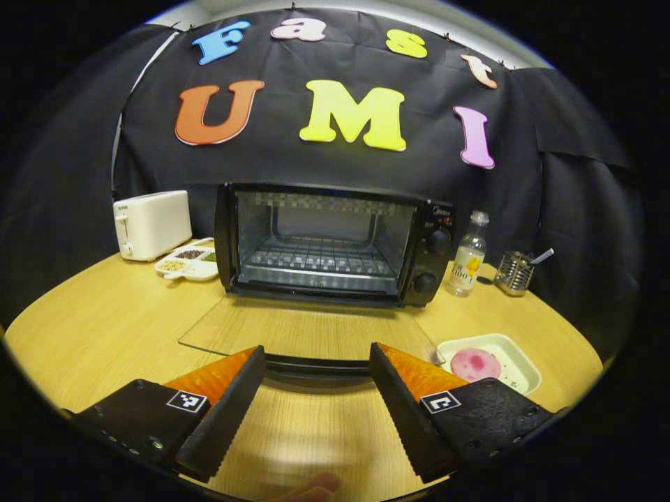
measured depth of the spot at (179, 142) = 52 cm
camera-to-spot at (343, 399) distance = 17 cm
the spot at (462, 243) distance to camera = 41 cm
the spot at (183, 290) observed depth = 32 cm
